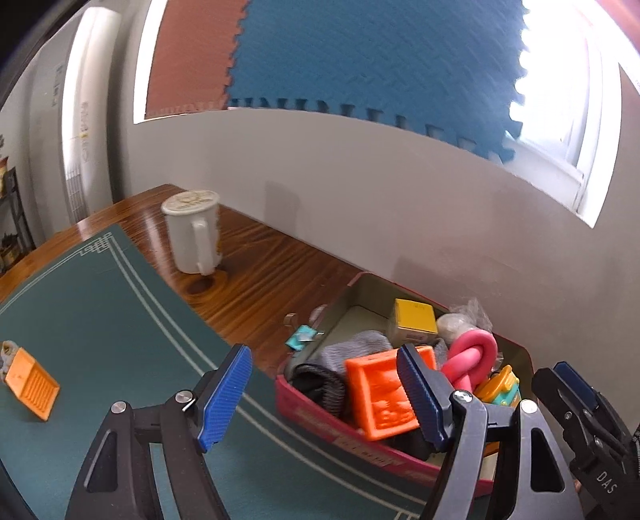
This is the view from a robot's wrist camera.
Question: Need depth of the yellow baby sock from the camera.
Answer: I don't see a yellow baby sock.

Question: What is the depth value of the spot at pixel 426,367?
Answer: About 9.1 centimetres.

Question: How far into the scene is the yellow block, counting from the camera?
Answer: It's about 23.5 centimetres away.

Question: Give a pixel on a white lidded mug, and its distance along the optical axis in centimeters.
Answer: 194,232, 27.5 centimetres

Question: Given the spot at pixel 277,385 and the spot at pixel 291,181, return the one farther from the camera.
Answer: Looks like the spot at pixel 291,181.

